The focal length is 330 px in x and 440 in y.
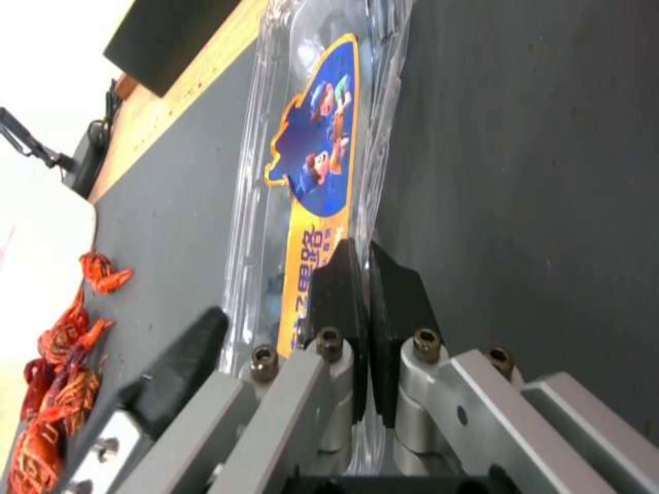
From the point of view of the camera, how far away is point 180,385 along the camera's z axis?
0.10 metres
